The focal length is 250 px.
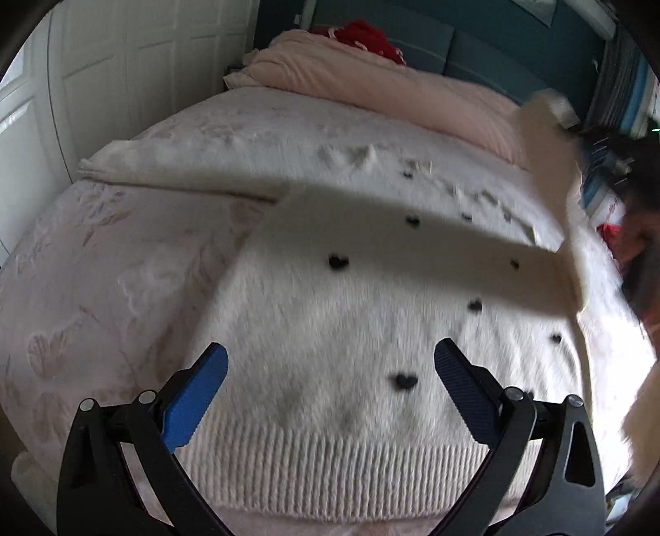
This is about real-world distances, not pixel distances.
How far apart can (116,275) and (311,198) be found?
0.229m

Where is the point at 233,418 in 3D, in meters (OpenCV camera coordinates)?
(-0.061, 0.096, 0.131)

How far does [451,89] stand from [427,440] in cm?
109.5

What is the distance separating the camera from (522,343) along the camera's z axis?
21.4 cm

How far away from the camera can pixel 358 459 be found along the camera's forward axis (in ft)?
0.405

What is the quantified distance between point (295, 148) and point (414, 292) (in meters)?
0.297

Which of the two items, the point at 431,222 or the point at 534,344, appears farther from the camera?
the point at 431,222

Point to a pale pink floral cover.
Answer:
[82,288]

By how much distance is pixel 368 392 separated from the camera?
0.509 ft

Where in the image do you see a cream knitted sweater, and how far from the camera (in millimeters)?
[350, 329], 188 millimeters

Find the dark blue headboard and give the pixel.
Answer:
[474, 50]

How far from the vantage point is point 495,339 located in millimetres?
208

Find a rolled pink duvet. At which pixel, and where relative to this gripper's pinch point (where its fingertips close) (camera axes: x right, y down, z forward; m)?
(371, 90), offset (0.131, -0.582, 0.511)

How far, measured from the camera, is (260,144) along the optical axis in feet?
1.204

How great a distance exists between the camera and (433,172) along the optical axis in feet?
1.432

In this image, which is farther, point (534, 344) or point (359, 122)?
point (359, 122)

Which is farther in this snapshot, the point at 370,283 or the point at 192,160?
the point at 192,160

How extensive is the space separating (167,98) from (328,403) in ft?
4.836

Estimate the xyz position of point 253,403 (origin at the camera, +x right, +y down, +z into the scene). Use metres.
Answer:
(-0.049, 0.087, 0.140)

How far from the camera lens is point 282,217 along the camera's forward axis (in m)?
0.262

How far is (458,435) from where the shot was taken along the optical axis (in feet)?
0.451
